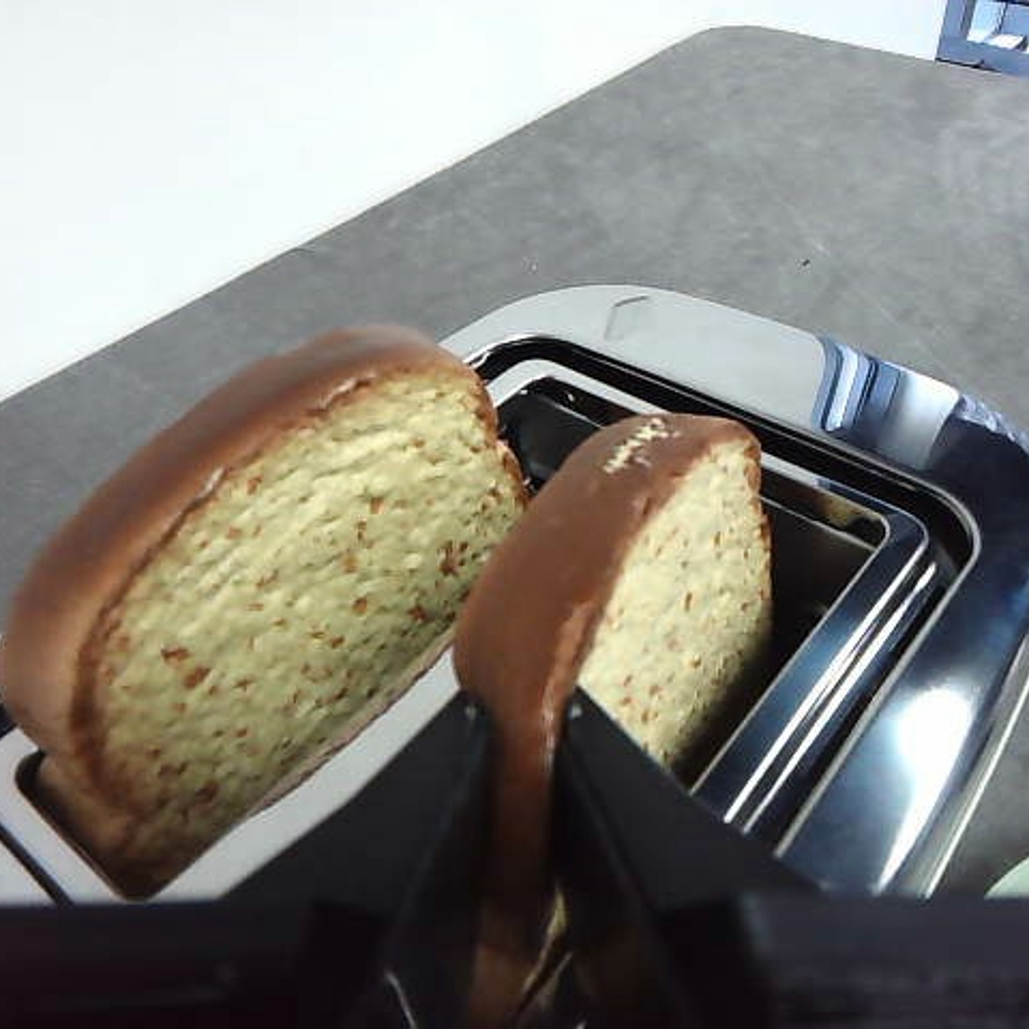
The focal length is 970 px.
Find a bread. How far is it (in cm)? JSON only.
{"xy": [239, 601], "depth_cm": 16.4}
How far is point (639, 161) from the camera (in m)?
0.758
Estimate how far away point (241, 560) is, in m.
0.162
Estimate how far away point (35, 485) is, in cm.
51.0
